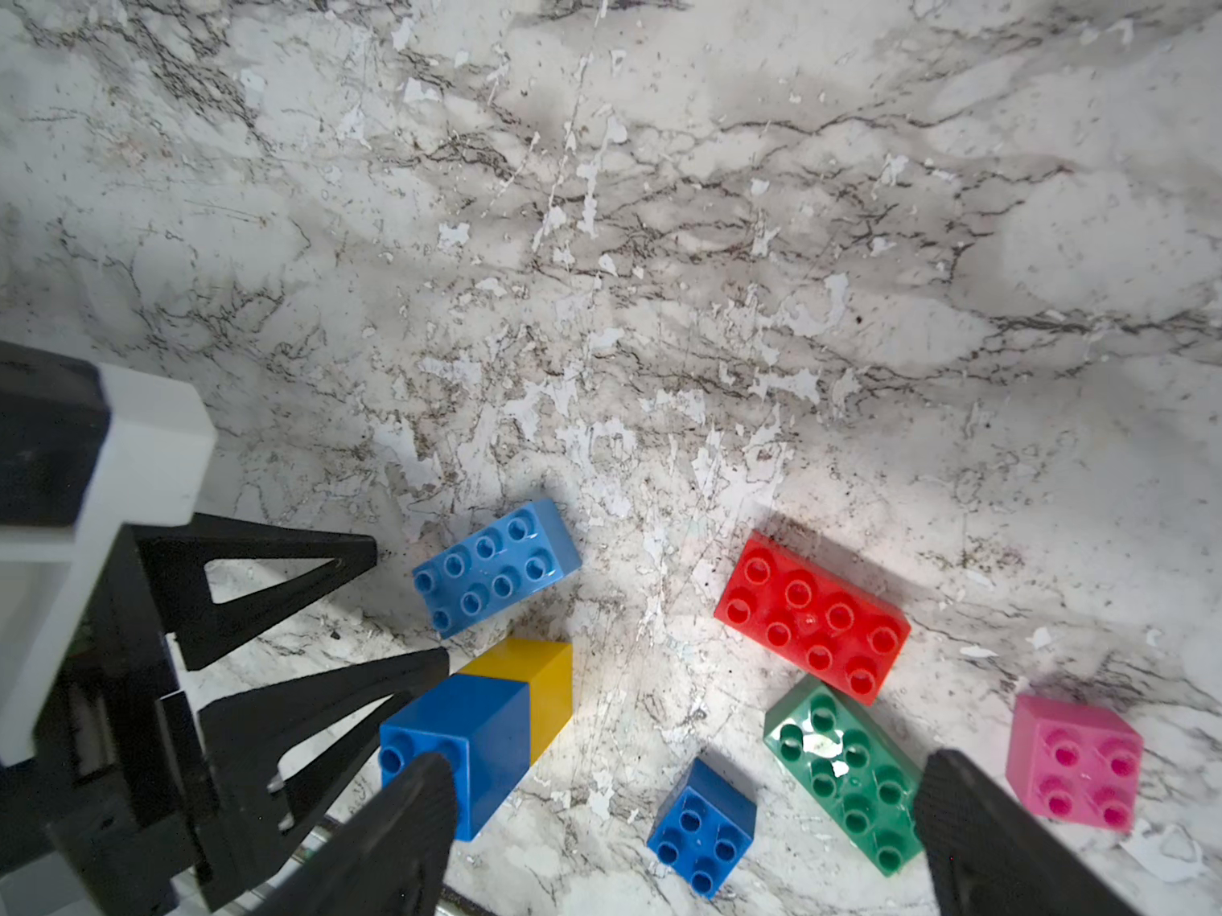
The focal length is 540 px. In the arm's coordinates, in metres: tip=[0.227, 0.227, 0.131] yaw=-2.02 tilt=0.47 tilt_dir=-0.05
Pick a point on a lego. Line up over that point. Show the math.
Lego: at (790, 605)
Spot straight below the gripper: (731, 617)
Offset right in the image ≈ 0.021 m
Offset up in the image ≈ 0.006 m
Image right, in the arm's axes = (cos(yaw), sin(yaw)) = (cos(-2.02), sin(-2.02)) = (-0.434, -0.901)
Image up, in the arm's axes = (-sin(yaw), cos(yaw)) = (0.901, -0.434)
Move = offset right × image right + offset up × image up = 0.021 × (-0.434, -0.901) + 0.006 × (0.901, -0.434) = (-0.004, -0.022) m
Target = tip + move = (0.227, 0.227) + (-0.004, -0.022) = (0.223, 0.205) m
Distance to move = √((-0.004)² + (-0.022)²) = 0.022 m
Already lined up (within 0.02 m)? 0.022 ≥ 0.02, so no
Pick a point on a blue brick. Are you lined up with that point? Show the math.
Blue brick: at (704, 832)
Spot straight below the gripper: (731, 617)
Offset right in the image ≈ -0.011 m
Offset up in the image ≈ -0.082 m
Image right, in the arm's axes = (cos(yaw), sin(yaw)) = (cos(-2.02), sin(-2.02)) = (-0.434, -0.901)
Image up, in the arm's axes = (-sin(yaw), cos(yaw)) = (0.901, -0.434)
Move = offset right × image right + offset up × image up = -0.011 × (-0.434, -0.901) + (-0.082) × (0.901, -0.434) = (-0.069, 0.045) m
Target = tip + move = (0.227, 0.227) + (-0.069, 0.045) = (0.158, 0.272) m
Distance to move = √((-0.069)² + 0.045²) = 0.082 m
Lined up (within 0.02 m)? 0.082 ≥ 0.02, so no
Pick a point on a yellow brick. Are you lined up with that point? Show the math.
Yellow brick: at (532, 661)
Spot straight below the gripper: (731, 617)
Offset right in the image ≈ -0.080 m
Offset up in the image ≈ -0.023 m
Image right, in the arm's axes = (cos(yaw), sin(yaw)) = (cos(-2.02), sin(-2.02)) = (-0.434, -0.901)
Image up, in the arm's axes = (-sin(yaw), cos(yaw)) = (0.901, -0.434)
Move = offset right × image right + offset up × image up = -0.080 × (-0.434, -0.901) + (-0.023) × (0.901, -0.434) = (0.014, 0.082) m
Target = tip + move = (0.227, 0.227) + (0.014, 0.082) = (0.241, 0.309) m
Distance to move = √(0.014² + 0.082²) = 0.083 m
Lined up (within 0.02 m)? 0.083 ≥ 0.02, so no
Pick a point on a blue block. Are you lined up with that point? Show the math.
Blue block: at (516, 557)
Spot straight below the gripper: (731, 617)
Offset right in the image ≈ -0.087 m
Offset up in the image ≈ 0.016 m
Image right, in the arm's axes = (cos(yaw), sin(yaw)) = (cos(-2.02), sin(-2.02)) = (-0.434, -0.901)
Image up, in the arm's axes = (-sin(yaw), cos(yaw)) = (0.901, -0.434)
Move = offset right × image right + offset up × image up = -0.087 × (-0.434, -0.901) + 0.016 × (0.901, -0.434) = (0.052, 0.071) m
Target = tip + move = (0.227, 0.227) + (0.052, 0.071) = (0.279, 0.298) m
Distance to move = √(0.052² + 0.071²) = 0.088 m
Lined up (within 0.02 m)? 0.088 ≥ 0.02, so no
